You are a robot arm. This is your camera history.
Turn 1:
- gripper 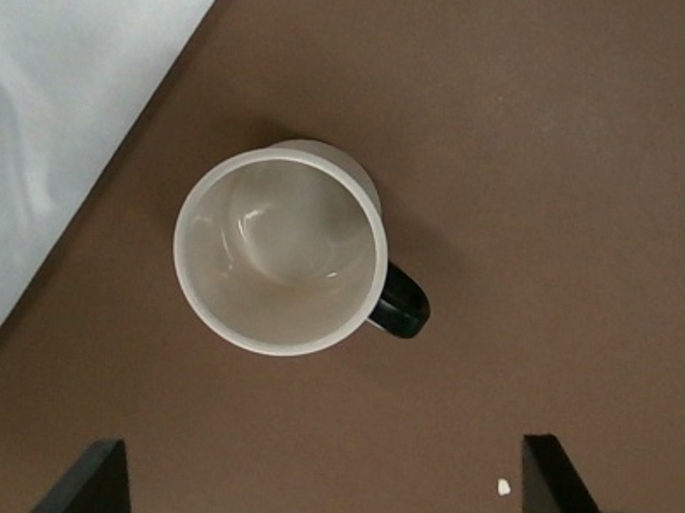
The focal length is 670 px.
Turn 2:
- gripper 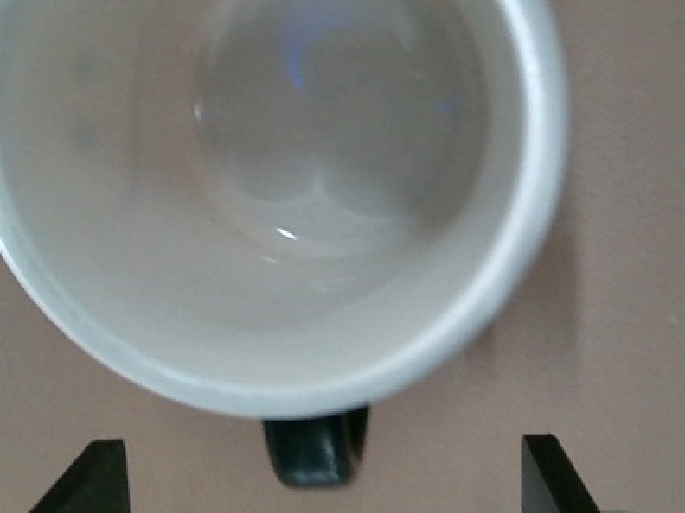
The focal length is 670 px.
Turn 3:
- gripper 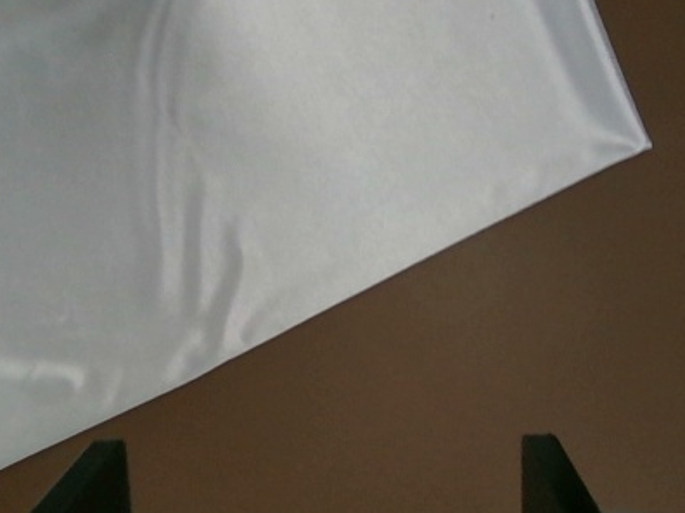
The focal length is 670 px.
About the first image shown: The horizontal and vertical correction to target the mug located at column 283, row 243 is 0.037 m to the left and 0.013 m up.
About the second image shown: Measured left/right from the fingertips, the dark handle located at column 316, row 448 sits 0.001 m to the left.
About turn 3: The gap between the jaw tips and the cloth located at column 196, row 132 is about 0.376 m.
